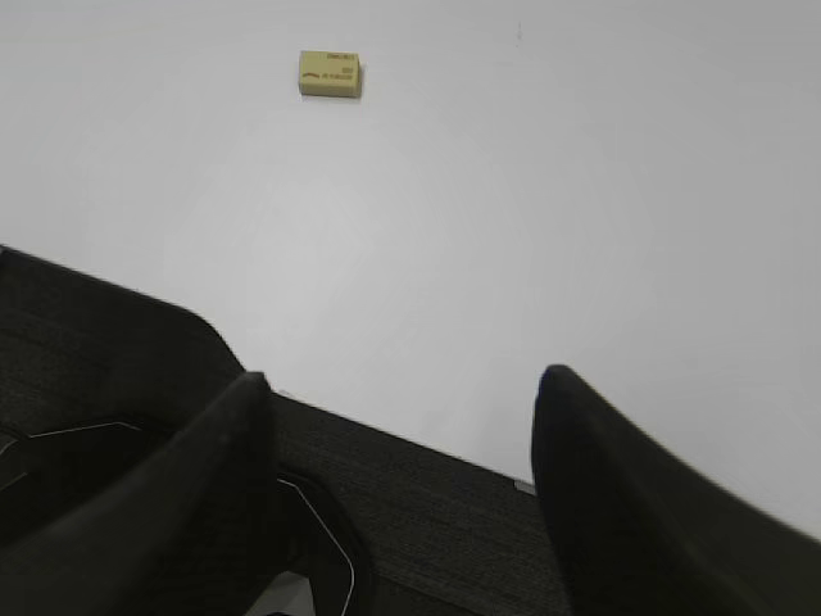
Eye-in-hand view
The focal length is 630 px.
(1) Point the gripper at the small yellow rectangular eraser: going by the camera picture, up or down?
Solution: up
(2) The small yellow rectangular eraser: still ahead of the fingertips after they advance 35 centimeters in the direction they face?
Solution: no
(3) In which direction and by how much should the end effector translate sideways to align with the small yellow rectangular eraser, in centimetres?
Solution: left by 3.7
